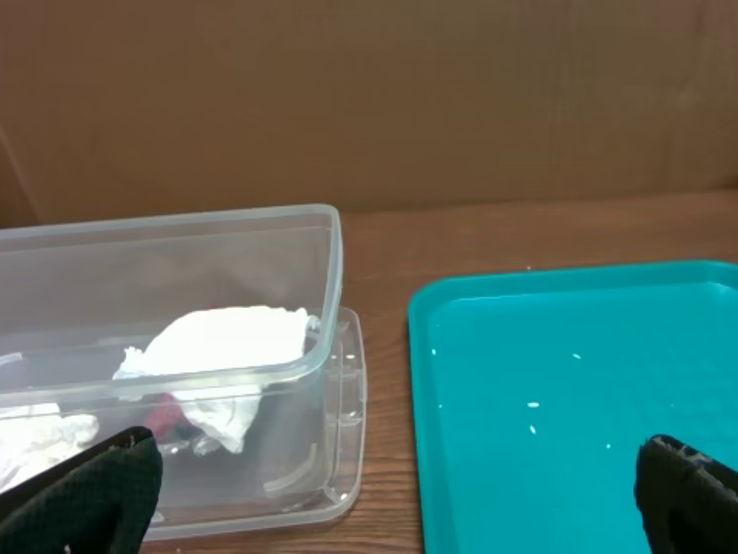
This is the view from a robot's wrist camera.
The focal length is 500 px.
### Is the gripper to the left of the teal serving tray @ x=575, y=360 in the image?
yes

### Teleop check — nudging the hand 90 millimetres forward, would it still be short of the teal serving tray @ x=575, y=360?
yes

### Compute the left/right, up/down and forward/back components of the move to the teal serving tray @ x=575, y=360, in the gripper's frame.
right by 124 millimetres / down by 137 millimetres / forward by 223 millimetres

